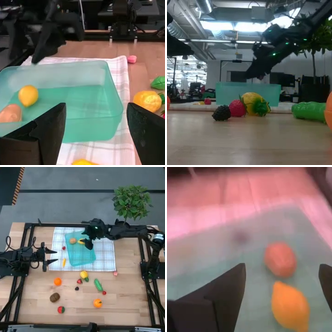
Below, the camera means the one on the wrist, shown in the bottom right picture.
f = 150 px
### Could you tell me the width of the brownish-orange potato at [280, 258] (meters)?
Somewhere near 0.047m.

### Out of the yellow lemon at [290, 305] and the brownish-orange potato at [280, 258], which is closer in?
Pretty sure it's the yellow lemon.

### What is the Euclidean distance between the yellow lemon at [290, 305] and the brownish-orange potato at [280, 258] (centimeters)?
~6.4cm

